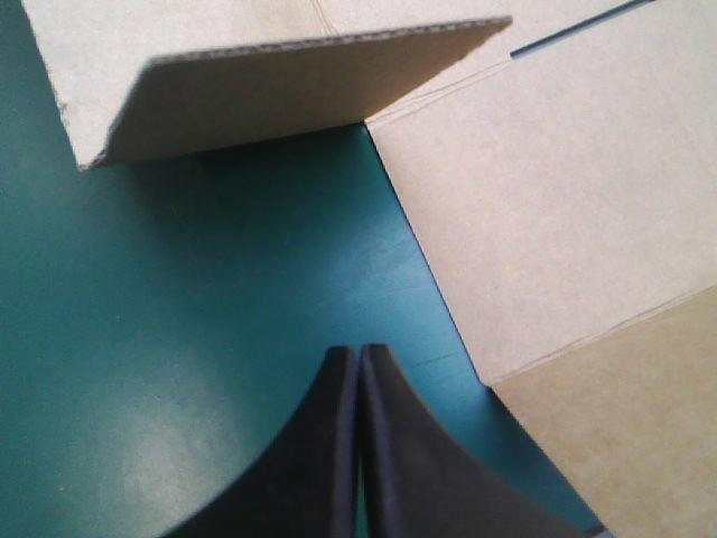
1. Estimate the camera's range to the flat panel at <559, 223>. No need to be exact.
0.19 m.
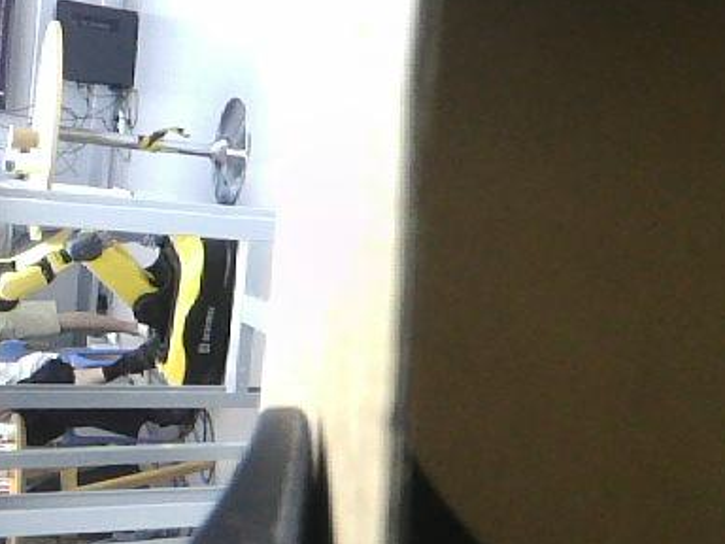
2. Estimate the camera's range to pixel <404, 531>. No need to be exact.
0.09 m.
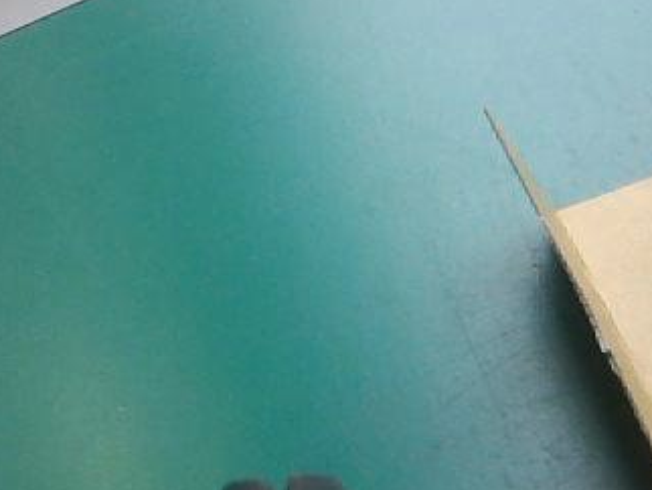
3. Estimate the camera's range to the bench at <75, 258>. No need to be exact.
0.55 m.
